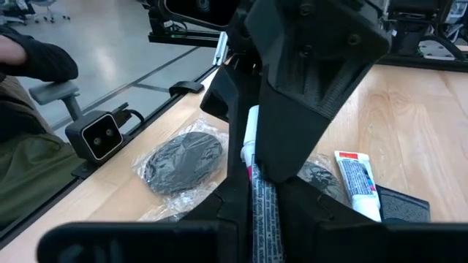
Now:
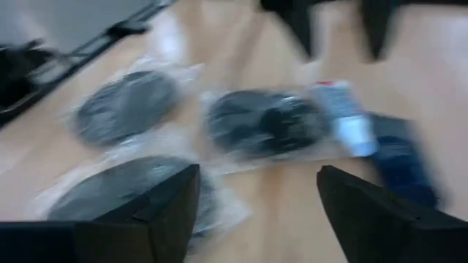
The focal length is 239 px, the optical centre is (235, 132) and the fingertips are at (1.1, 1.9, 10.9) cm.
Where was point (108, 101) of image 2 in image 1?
[170, 158]
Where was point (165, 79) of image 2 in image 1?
[214, 143]
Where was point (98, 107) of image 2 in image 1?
[162, 162]
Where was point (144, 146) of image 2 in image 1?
[194, 200]
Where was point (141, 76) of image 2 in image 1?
[195, 138]
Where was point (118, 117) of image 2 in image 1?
[176, 173]
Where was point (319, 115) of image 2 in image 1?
[339, 187]
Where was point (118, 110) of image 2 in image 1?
[176, 167]
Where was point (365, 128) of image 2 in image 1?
[374, 207]
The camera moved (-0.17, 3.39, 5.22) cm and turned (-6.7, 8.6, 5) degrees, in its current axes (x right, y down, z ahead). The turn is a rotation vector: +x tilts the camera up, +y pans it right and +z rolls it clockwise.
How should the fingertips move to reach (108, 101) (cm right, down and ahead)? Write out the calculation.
In image 1: (170, 158)
Lens distortion: small
Corrected for the turn = (170, 158) rotated by (6.7, -8.6, -5) degrees = (132, 138)
Disparity in y = 138 - 101 = 37 px
Pixels from centre = 138 - 132 = 6 px
Depth = (focal length * move down - pixels from centre * move ahead) / disparity = (239 * 3.39 - 6 * 5.22) / 37 = (810.21 - 31.32) / 37 = 778.89 / 37 = 21.1 cm
Right of the camera = (x - centre x) * depth / focal length = (108 - 235) * 21.1 / 239 = -11.2 cm
Down from the camera = (y - centre y) * depth / focal length = (101 - 132) * 21.1 / 239 = -2.7 cm
From the fingertips = (right, down, depth) - fingertips = (-11.2, -2.7, 21.1) - (1.1, 1.9, 10.9) = (-12.3, -4.6, 10.2) cm
Between the fingers? no
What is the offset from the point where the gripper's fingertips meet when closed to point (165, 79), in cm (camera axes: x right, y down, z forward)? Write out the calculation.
In image 1: (214, 143)
Lens distortion: small
Corrected for the turn = (214, 143) rotated by (6.7, -8.6, -5) degrees = (177, 118)
Disparity in y = 118 - 79 = 39 px
Pixels from centre = 118 - 132 = -14 px
Depth = (focal length * move down - pixels from centre * move ahead) / disparity = (239 * 3.39 - (-14) * 5.22) / 39 = (810.21 - (-73.08)) / 39 = 883.29 / 39 = 22.6 cm
Right of the camera = (x - centre x) * depth / focal length = (165 - 235) * 22.6 / 239 = -6.6 cm
Down from the camera = (y - centre y) * depth / focal length = (79 - 132) * 22.6 / 239 = -5.0 cm
From the fingertips = (right, down, depth) - fingertips = (-6.6, -5.0, 22.6) - (1.1, 1.9, 10.9) = (-7.7, -6.9, 11.7) cm
Between the fingers? no
